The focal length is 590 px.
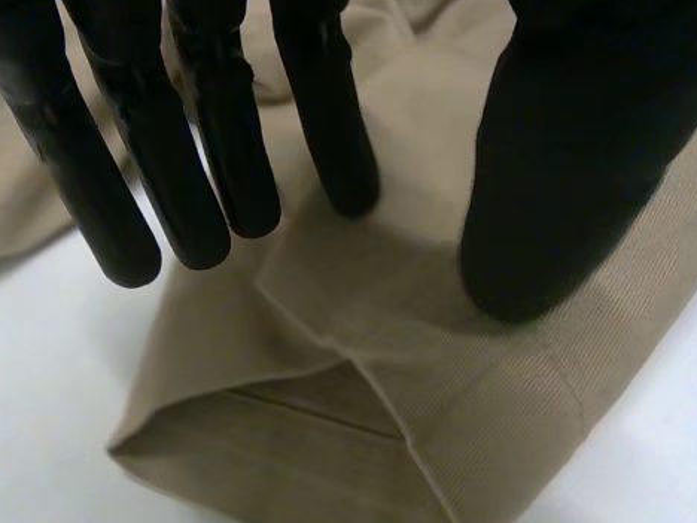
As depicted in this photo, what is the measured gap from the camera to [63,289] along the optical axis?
218 millimetres

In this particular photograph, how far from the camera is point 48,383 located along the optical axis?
19.1cm

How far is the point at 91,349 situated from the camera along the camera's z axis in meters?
0.198

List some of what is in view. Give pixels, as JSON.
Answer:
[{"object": "open hem", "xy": [313, 492]}]

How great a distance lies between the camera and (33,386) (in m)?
0.191

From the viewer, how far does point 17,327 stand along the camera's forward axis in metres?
0.210

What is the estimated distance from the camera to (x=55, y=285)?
22.0 centimetres

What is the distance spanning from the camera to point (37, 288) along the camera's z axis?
22.0 centimetres

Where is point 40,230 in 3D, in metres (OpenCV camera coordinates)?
(-0.129, -0.013, 0.236)

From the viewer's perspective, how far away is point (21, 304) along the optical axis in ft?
0.712
